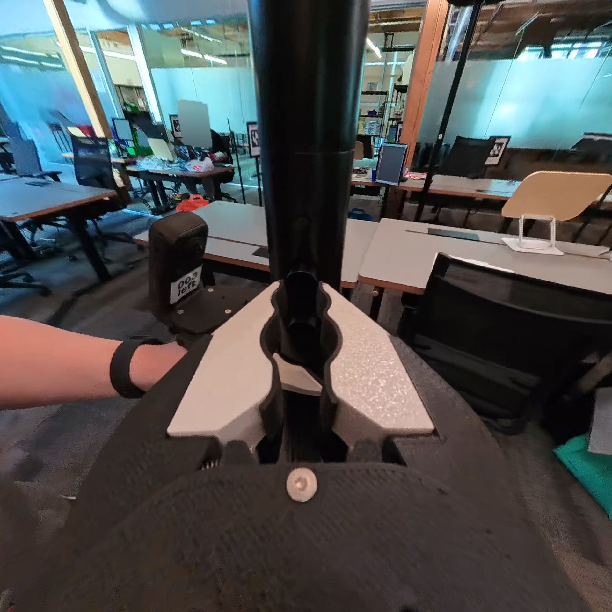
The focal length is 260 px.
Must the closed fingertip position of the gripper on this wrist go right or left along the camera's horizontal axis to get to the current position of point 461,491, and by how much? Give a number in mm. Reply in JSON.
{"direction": "right", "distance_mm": 33}

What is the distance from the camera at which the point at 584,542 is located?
1002mm

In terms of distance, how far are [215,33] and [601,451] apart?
6.407m

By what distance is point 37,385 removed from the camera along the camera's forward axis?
10.21 inches

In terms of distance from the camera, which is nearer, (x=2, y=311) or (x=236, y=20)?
(x=2, y=311)

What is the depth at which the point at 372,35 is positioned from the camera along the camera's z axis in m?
3.907

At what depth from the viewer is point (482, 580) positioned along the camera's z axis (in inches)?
1.54

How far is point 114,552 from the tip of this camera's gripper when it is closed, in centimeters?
12.7

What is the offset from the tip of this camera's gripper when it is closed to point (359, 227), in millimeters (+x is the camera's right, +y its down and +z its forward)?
(321, -457, 1385)

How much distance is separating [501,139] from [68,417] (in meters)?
4.497

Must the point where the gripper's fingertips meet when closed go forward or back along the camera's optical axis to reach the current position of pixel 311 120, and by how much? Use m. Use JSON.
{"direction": "back", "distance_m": 0.044}

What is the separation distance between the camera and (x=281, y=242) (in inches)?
5.76

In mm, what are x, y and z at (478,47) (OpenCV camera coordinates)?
(2176, -3250, 3230)

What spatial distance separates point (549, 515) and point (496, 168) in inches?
176.47

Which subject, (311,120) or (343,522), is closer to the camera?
(343,522)

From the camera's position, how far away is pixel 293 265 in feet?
0.493

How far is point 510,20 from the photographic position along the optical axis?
9.933 ft

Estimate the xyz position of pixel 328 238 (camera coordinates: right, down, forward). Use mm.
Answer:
(13, -38, 143)

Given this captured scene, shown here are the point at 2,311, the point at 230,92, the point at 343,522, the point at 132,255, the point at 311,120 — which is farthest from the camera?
the point at 230,92

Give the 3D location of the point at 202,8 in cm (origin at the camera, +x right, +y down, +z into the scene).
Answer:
(-155.1, -444.4, 383.9)

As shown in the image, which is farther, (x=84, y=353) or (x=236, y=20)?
(x=236, y=20)

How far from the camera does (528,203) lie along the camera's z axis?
3.978ft

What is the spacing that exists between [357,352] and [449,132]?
4.968m

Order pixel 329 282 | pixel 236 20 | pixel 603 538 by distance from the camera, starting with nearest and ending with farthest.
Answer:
pixel 329 282 → pixel 603 538 → pixel 236 20

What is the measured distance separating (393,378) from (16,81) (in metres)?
7.133

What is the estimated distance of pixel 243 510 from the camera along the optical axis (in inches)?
1.83

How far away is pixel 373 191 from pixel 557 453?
93.75 inches
